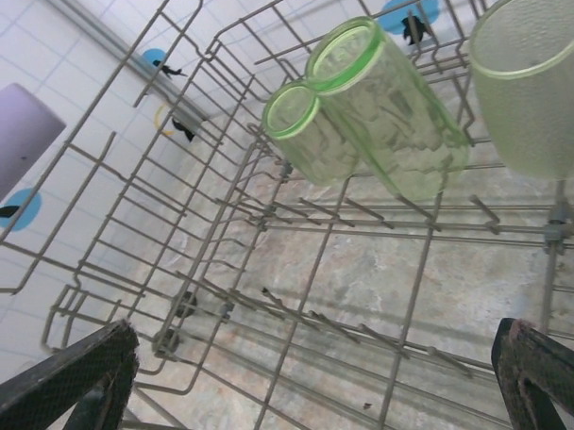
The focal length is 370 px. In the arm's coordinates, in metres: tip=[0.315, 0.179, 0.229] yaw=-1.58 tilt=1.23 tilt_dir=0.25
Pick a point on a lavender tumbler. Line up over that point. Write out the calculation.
Lavender tumbler: pixel (24, 134)
Spot straight below the gripper: below the picture
Gap right in the picture ≈ -0.310 m
Gap up in the picture ≈ 0.250 m
Picture right, in the arm's axes = (cos(yaw), sin(yaw)) = (cos(-1.58), sin(-1.58)) = (-0.009, -1.000)
Picture up, in the arm's axes = (-sin(yaw), cos(yaw)) = (1.000, -0.009)
Move = gap right · picture right + gap up · picture up = -0.310 · (-0.009, -1.000) + 0.250 · (1.000, -0.009) = (0.253, 0.308) m
New position = tip + move = (0.315, 0.179) + (0.253, 0.308) = (0.568, 0.487) m
Distance to move = √(0.253² + 0.308²) = 0.399 m
Lined up to begin with (within 0.02 m)? 0.399 ≥ 0.02, so no
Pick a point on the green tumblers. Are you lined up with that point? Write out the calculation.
Green tumblers: pixel (396, 110)
Spot straight below the gripper: below the picture
Gap right in the picture ≈ 0.011 m
Gap up in the picture ≈ 0.185 m
Picture right, in the arm's axes = (cos(yaw), sin(yaw)) = (cos(-1.58), sin(-1.58)) = (-0.009, -1.000)
Picture up, in the arm's axes = (-sin(yaw), cos(yaw)) = (1.000, -0.009)
Move = gap right · picture right + gap up · picture up = 0.011 · (-0.009, -1.000) + 0.185 · (1.000, -0.009) = (0.185, -0.013) m
New position = tip + move = (0.315, 0.179) + (0.185, -0.013) = (0.500, 0.166) m
Distance to move = √(0.185² + (-0.013)²) = 0.185 m
Lined up (within 0.02 m)? 0.185 ≥ 0.02, so no
